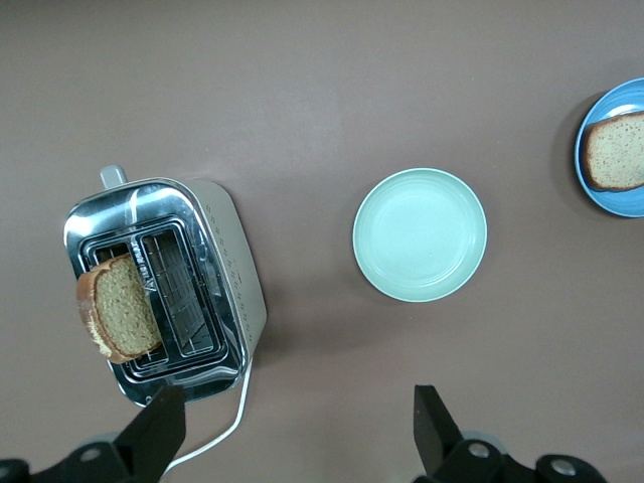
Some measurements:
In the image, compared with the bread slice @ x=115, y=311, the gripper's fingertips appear lower.
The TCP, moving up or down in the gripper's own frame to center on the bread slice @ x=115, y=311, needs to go 2.3 centimeters down.
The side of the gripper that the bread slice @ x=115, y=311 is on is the left.
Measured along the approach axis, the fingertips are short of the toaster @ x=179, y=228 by 24.5 centimeters.
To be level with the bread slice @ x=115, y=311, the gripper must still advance 22.4 centimeters.
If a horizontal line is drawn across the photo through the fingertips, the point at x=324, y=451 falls below it.
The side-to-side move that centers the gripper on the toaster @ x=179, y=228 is 14.1 centimeters to the left.
